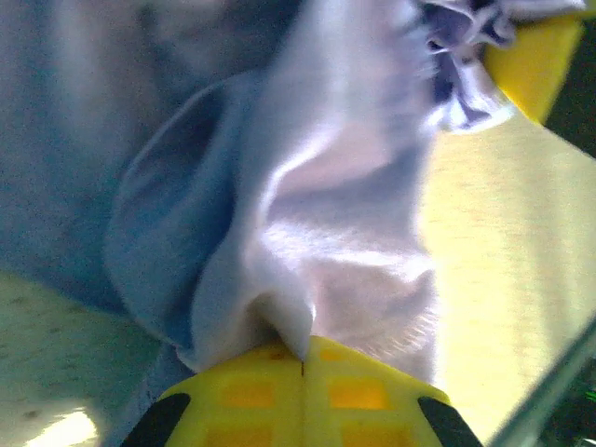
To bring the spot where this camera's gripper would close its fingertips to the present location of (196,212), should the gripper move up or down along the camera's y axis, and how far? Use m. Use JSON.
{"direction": "up", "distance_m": 0.037}

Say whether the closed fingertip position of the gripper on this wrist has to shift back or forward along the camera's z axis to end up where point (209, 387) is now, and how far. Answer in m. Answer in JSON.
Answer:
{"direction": "back", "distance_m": 0.027}

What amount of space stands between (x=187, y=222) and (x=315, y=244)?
0.132 feet

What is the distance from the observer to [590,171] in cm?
45.0

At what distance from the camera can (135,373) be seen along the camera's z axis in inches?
4.37

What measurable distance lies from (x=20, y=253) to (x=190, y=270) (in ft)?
0.14

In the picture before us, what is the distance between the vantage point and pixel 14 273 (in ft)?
0.30

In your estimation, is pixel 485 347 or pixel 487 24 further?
pixel 485 347

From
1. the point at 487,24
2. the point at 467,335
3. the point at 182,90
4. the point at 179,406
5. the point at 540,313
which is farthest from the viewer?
the point at 540,313

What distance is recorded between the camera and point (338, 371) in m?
0.07

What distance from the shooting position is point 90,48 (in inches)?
4.00

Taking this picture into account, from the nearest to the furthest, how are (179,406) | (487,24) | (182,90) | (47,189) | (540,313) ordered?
(179,406) < (47,189) < (182,90) < (487,24) < (540,313)

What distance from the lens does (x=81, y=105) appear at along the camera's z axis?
101 millimetres

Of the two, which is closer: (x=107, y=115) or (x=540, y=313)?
(x=107, y=115)

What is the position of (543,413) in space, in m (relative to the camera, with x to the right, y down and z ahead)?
(0.238, 0.184, 0.347)

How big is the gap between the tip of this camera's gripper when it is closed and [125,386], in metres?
0.06

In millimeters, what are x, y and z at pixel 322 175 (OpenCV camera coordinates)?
(9, -17, 127)

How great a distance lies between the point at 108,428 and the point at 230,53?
5.05 inches

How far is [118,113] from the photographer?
0.351ft

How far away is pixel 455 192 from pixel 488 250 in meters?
0.06

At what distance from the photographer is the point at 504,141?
0.28 metres

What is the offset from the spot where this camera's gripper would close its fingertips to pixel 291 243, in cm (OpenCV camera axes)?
(-0.3, -2.8, 1.8)

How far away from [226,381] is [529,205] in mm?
335

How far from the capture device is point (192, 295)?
10.2cm

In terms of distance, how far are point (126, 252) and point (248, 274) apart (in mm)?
40

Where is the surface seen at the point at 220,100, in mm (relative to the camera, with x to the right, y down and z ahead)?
(-25, -40, 118)

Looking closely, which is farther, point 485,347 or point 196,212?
point 485,347
